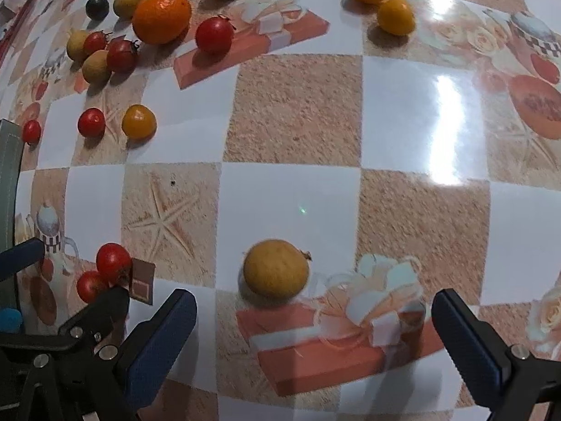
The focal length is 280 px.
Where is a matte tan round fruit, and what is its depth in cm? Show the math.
Position in the image: (276, 273)
Opposite edges: (243, 259), (308, 280)
Size in pixels = √((308 − 243)² + (280 − 259)²) = 68 px
Actual size ≈ 2.7 cm
Depth = focal length × actual size / size in pixels = 280 × 2.7 / 68 = 11.1 cm
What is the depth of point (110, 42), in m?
0.151
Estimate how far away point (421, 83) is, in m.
0.127
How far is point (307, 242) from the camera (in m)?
0.126
